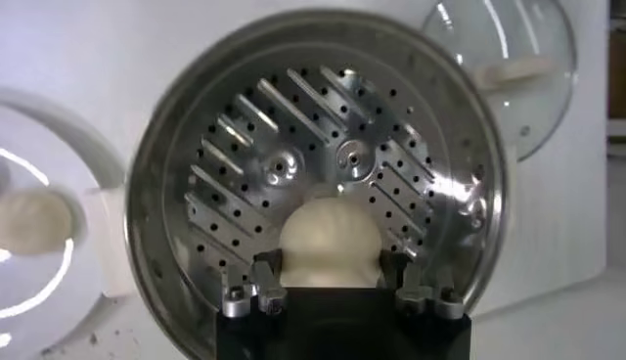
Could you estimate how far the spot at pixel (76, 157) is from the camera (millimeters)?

About 363 mm.

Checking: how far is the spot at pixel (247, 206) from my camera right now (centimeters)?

Looks like 29.6 cm.

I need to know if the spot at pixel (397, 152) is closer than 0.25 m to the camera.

No

